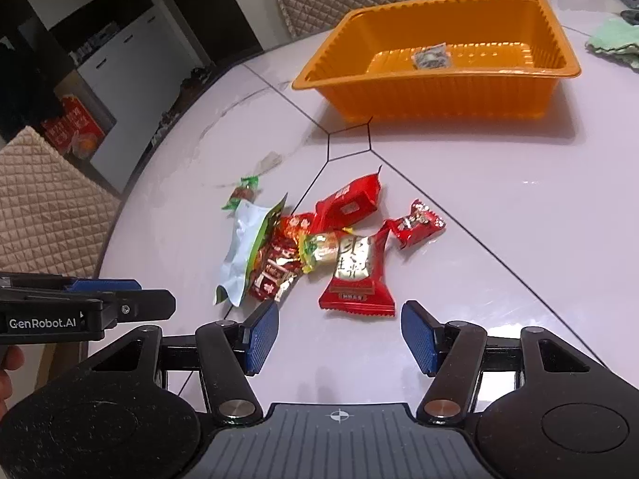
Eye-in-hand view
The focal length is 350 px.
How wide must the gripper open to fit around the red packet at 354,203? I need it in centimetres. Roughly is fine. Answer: 3cm
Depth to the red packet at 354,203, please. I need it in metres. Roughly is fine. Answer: 0.27m.
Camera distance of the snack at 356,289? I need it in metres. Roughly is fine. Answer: 0.23m.
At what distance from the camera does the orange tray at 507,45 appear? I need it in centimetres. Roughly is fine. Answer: Close to 38cm.
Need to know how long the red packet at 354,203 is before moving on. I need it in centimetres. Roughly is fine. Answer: It's about 7cm long.
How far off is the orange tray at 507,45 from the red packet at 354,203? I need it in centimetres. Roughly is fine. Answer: It comes to 32cm.
